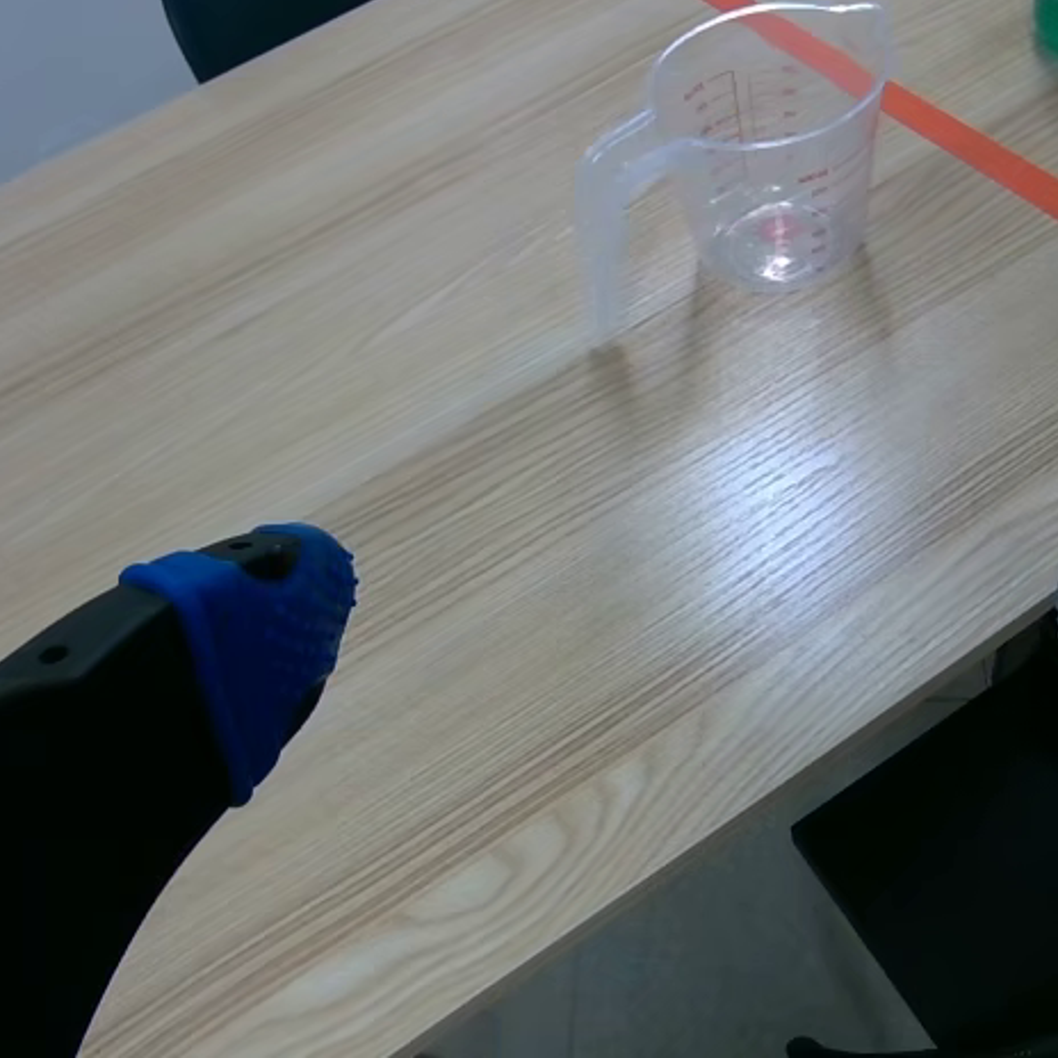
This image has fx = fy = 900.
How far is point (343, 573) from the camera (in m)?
0.108
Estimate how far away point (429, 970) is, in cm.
27.0
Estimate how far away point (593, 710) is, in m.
0.305
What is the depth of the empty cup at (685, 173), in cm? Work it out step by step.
Actual size ≈ 11.4 cm
Endpoints: (576, 187), (872, 150)
Size in pixels = √((872 − 576)² + (187 − 150)²) = 298 px
Distance = focal length × actual size / size in pixels = 900 × 11.4 / 298 = 34.4 cm
